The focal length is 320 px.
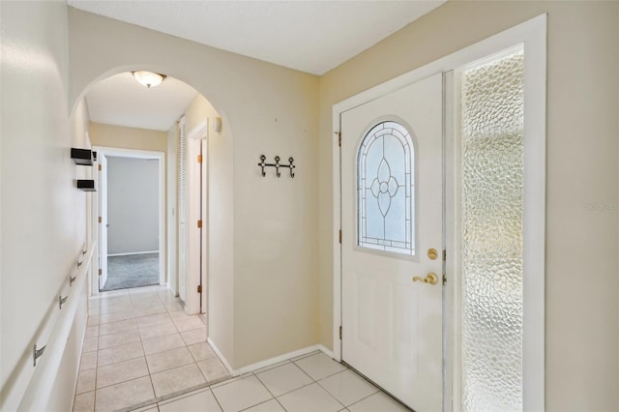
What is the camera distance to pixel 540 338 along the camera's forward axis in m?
1.39

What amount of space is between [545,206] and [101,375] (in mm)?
3074

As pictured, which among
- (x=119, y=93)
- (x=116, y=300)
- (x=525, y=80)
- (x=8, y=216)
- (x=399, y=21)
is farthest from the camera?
(x=116, y=300)

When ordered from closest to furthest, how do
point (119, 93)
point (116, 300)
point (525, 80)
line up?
point (525, 80) → point (119, 93) → point (116, 300)

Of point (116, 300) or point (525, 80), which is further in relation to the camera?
point (116, 300)

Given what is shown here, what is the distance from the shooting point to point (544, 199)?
4.52ft

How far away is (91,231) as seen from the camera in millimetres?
4004

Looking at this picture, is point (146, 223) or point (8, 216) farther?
point (146, 223)

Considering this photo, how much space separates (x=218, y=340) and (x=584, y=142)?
2.77 m

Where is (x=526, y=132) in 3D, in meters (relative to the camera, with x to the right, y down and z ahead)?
(0.98, -0.33, 1.43)

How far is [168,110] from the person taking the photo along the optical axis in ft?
12.7

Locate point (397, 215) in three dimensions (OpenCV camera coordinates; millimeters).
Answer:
(571, 60, 2061)

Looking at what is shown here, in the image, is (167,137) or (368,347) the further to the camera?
(167,137)

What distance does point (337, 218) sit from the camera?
101 inches

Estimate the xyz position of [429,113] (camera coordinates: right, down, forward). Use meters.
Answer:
(0.70, -0.54, 1.84)

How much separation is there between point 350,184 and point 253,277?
1.04 meters

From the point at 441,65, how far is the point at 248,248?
5.85 feet

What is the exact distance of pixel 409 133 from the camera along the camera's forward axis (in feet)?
6.44

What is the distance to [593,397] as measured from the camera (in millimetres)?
1258

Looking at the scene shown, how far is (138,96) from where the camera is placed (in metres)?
3.37

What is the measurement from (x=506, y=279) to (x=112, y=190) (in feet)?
28.6

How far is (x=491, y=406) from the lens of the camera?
161 centimetres

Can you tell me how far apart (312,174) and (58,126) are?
5.79 feet
